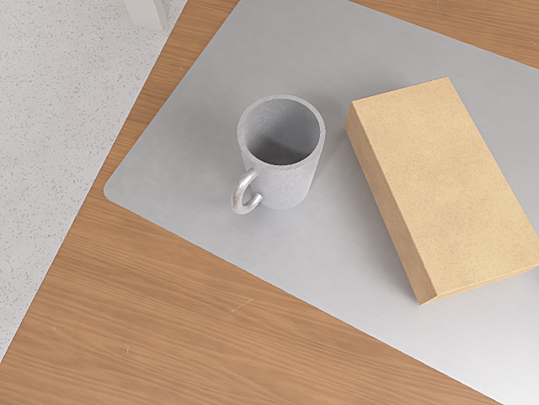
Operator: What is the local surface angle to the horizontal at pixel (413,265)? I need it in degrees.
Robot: 90°
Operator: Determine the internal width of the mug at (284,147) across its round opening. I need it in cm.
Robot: 7.2 cm
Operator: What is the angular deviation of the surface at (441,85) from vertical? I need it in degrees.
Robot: 90°
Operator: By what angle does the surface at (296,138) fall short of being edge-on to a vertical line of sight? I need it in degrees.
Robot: 4°
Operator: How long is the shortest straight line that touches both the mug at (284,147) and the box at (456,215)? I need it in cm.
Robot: 5.8 cm
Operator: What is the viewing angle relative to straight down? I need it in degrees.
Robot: 23°
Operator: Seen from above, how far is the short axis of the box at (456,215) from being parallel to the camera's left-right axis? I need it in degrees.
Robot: 14°
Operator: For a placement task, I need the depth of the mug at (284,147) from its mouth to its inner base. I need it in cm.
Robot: 10.4 cm
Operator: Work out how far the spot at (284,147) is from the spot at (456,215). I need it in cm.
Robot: 19.3 cm
